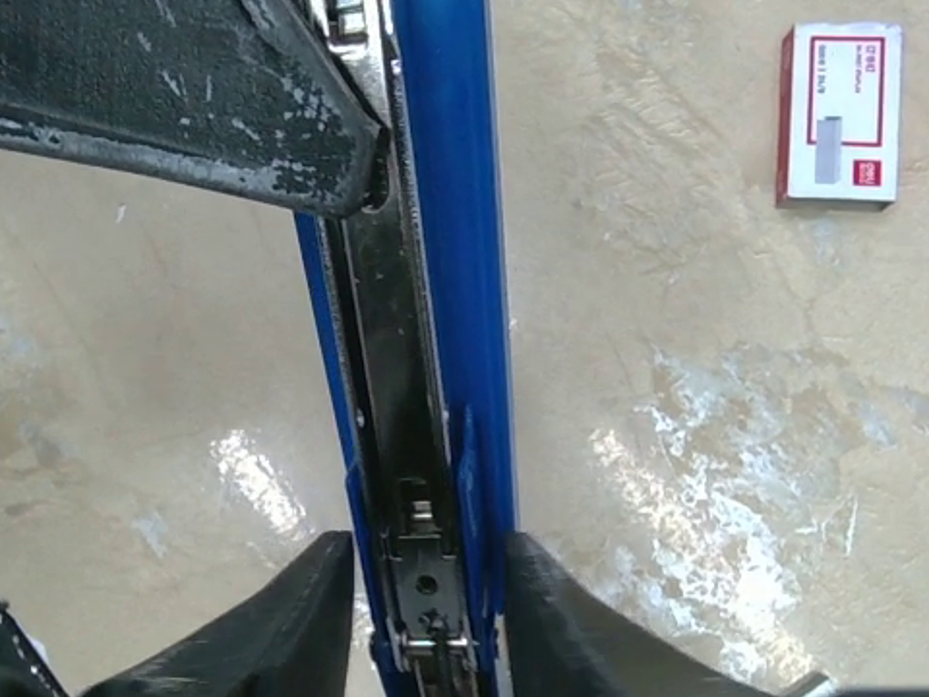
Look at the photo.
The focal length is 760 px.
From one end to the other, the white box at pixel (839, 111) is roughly 6.9 cm.
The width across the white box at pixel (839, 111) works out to 4.2 cm.
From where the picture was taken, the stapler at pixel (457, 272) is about 12.4 cm away.
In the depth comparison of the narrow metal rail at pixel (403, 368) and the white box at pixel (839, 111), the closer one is the narrow metal rail.
